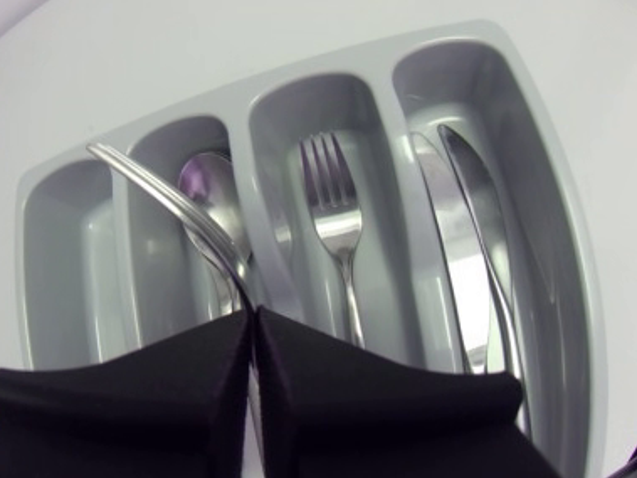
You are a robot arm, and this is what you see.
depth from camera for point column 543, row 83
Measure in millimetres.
Looks like 193 millimeters.
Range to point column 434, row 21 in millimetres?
About 214 millimeters from the camera.
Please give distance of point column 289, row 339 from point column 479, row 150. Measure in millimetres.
It comes to 167 millimeters.
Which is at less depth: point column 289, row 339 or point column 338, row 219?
Point column 289, row 339 is nearer the lens.
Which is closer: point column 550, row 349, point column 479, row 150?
Should be point column 550, row 349.
